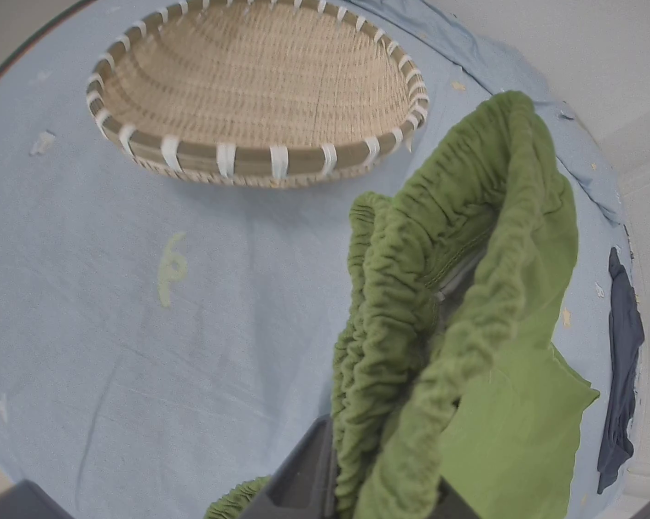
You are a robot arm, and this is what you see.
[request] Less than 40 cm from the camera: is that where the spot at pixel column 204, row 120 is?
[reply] yes
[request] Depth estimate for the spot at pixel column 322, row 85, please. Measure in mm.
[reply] 242 mm
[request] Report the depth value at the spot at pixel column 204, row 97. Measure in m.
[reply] 0.203 m
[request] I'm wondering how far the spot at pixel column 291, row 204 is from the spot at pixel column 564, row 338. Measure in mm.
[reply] 419 mm
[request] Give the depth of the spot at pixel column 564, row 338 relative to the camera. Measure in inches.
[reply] 9.4 in
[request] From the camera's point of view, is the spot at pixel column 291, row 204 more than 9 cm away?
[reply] yes
